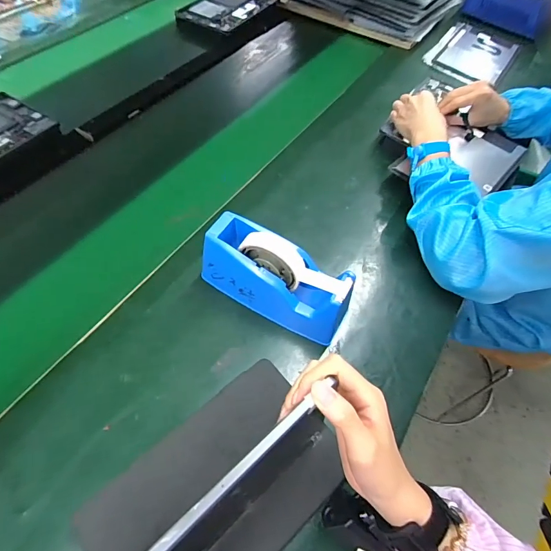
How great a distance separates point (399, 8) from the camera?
0.936m

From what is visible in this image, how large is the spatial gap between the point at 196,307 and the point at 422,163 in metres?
0.429

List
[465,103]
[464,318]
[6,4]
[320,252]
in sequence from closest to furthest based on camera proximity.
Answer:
[320,252] → [465,103] → [464,318] → [6,4]

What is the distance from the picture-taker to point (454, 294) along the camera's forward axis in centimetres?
54.0

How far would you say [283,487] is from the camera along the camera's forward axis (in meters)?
0.383

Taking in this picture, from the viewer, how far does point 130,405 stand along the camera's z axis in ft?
1.401

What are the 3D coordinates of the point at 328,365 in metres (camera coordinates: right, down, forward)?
(0.041, 0.068, 0.277)

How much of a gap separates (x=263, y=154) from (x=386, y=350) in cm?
41.1

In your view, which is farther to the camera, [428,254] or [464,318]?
[464,318]

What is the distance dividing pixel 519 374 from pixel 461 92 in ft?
3.053

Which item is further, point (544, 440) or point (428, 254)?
point (544, 440)

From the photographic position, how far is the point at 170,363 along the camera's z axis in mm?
457

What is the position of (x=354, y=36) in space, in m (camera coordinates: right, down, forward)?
(0.220, -0.668, 1.028)

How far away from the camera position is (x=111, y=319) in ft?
1.603

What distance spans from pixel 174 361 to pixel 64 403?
12.8cm

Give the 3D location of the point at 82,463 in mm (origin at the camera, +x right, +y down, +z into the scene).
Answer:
(-206, 201, 392)

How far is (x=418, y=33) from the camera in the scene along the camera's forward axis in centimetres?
95.7

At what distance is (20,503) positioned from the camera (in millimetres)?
365

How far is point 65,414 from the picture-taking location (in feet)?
1.355

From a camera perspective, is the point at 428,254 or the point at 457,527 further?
the point at 428,254

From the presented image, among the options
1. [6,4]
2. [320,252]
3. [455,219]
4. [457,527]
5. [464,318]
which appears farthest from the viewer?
[6,4]

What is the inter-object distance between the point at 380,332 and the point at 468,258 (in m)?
0.157

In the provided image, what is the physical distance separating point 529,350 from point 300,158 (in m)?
0.587
